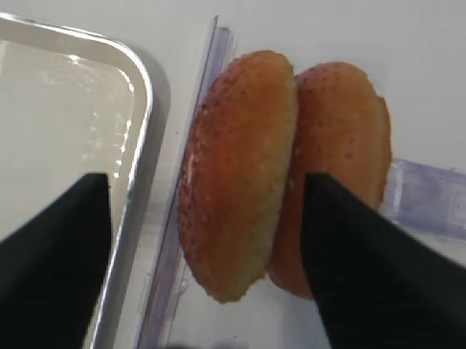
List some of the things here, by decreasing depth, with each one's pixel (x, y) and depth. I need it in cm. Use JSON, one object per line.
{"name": "brown bread roll", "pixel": [343, 127], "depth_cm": 15.5}
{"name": "brown bread roll", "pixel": [235, 165], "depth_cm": 14.2}

